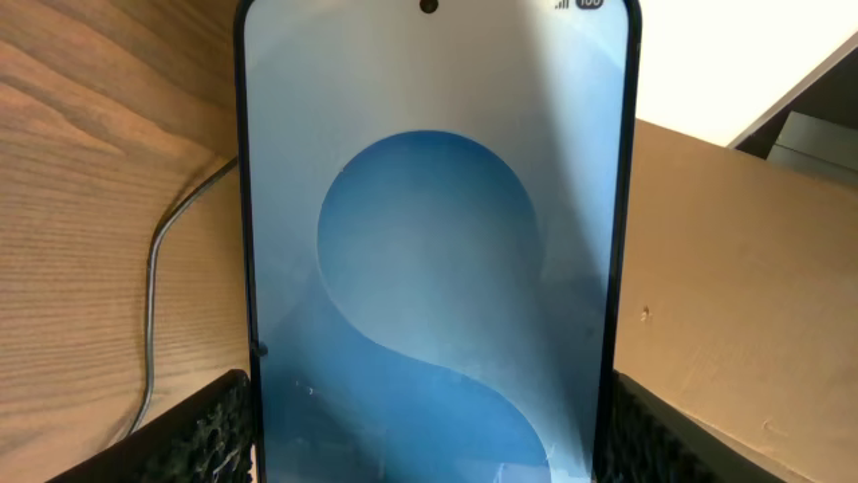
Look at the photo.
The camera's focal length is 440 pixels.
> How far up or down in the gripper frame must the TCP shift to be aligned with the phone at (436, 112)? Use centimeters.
5.8 up
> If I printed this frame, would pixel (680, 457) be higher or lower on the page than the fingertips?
lower
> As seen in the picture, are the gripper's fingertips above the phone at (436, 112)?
no
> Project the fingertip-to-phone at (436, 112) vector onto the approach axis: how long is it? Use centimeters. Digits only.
1.5
